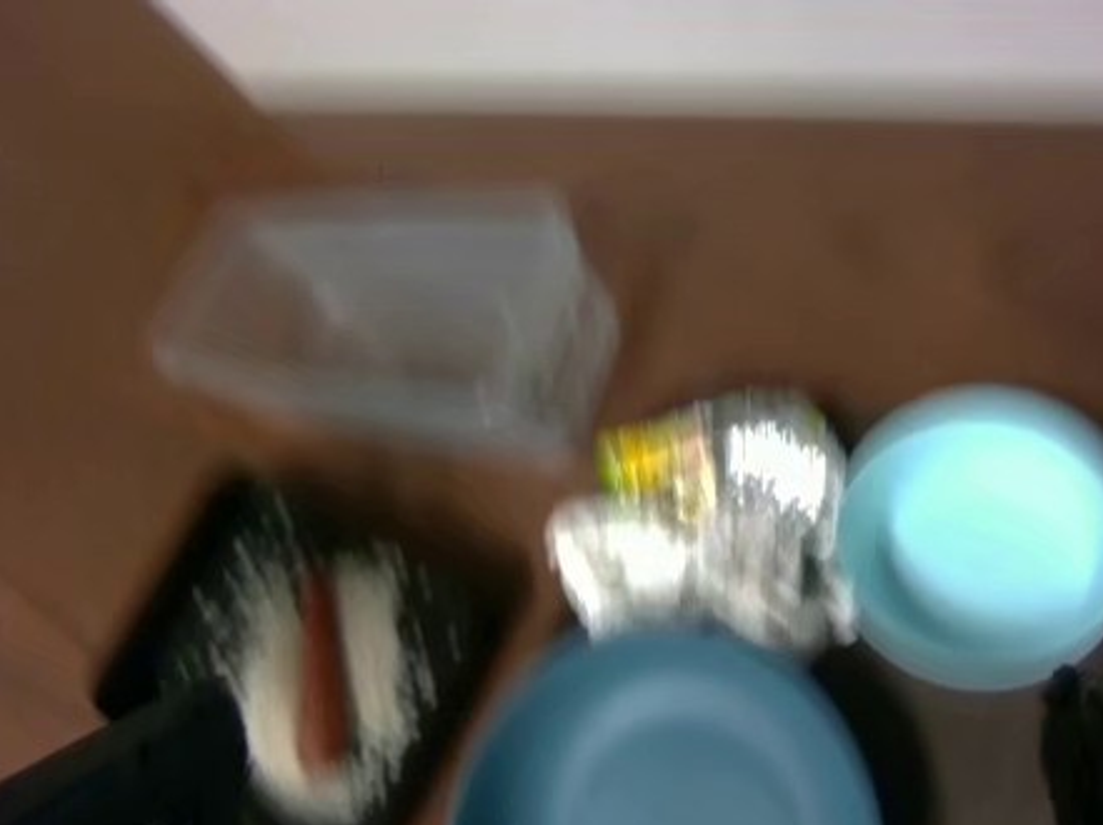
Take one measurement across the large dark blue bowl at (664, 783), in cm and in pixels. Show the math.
Actual span ≈ 18.3 cm
Edge pixels: (471, 767), (861, 767)
Apparent span = 861 - 471 = 390 px
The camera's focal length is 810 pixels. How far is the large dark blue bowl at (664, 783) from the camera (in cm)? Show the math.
Distance from the camera = focal length × actual span / apparent span = 810 × 18.3 / 390 = 38.0 cm
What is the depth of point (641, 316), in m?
0.51
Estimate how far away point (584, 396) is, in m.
0.49
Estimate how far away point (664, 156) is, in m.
0.56
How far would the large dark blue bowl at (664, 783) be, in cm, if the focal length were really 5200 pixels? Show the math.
Distance from the camera = focal length × actual span / apparent span = 5200 × 18.3 / 390 = 244.0 cm
